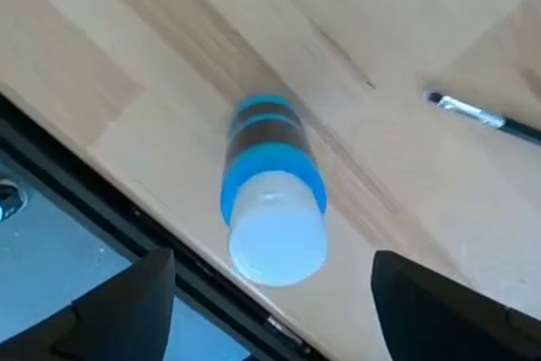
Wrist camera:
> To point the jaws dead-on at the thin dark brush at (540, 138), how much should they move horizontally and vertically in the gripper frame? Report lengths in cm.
12.9 cm to the right and 0.8 cm up, then it's aligned.
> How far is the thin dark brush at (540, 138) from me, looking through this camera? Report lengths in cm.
I'd estimate 20.3 cm.
